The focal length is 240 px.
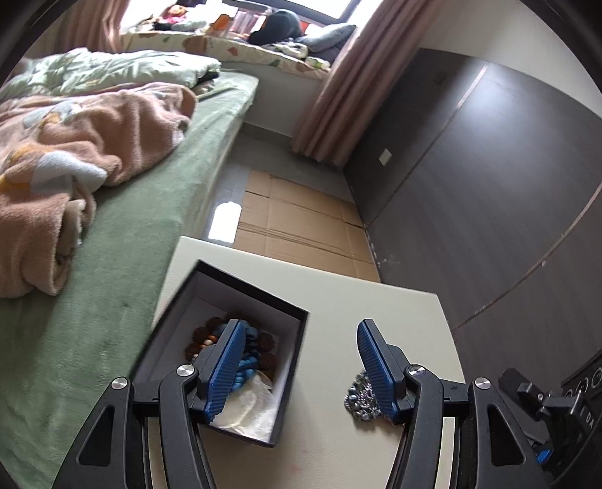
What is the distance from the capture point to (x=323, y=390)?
0.662 feet

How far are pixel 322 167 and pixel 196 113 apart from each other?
1.228 meters

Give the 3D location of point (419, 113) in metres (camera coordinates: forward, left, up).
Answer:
(1.027, -0.626, 0.713)

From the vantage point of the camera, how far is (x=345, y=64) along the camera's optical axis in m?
1.086

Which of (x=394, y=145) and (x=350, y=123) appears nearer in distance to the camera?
(x=394, y=145)

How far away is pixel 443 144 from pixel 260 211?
2.878ft

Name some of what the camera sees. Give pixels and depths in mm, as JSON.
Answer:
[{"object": "pale worktop", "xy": [376, 310], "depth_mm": 305}, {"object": "green bed", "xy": [150, 232], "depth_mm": 238}, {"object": "open black box", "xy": [298, 341], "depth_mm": 172}]

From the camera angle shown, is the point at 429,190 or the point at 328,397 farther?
the point at 429,190

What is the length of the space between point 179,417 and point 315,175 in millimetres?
1545

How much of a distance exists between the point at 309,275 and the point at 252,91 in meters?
0.984

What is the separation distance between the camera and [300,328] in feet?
0.604

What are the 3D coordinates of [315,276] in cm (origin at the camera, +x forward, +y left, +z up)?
(30.2, -1.8, -4.0)

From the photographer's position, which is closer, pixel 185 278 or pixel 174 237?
pixel 185 278

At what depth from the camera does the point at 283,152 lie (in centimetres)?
156.0

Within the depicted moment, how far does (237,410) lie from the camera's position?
139mm

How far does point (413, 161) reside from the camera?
3.357 ft

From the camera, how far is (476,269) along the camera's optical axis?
611mm

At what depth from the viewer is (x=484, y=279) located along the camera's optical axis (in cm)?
57.7
